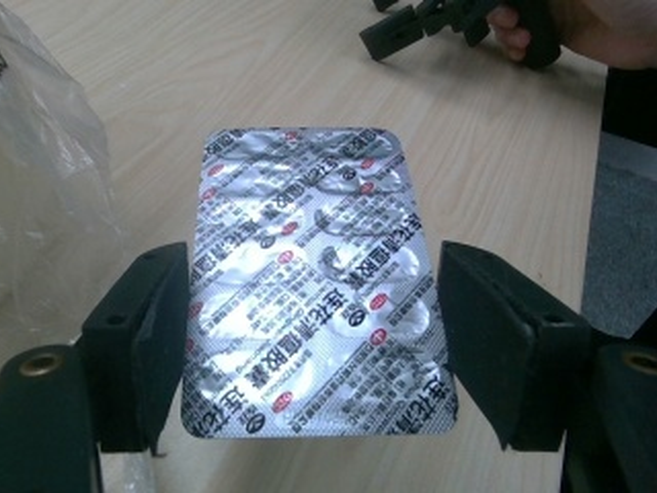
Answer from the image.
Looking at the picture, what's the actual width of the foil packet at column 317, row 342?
It's about 5.2 centimeters across.

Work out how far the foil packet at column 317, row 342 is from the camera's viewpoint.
Somewhere near 9.0 centimeters.

